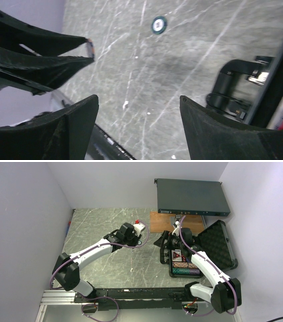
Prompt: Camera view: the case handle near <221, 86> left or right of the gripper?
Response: Confirmed: right.

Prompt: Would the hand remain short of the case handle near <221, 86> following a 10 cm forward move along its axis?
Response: no

